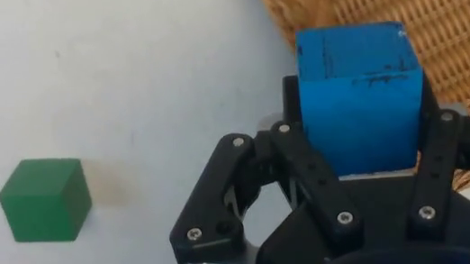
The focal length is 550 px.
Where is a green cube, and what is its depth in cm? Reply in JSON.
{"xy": [45, 196], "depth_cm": 42.7}
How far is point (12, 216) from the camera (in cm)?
43.8
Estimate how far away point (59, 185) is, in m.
0.436
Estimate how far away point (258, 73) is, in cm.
42.3
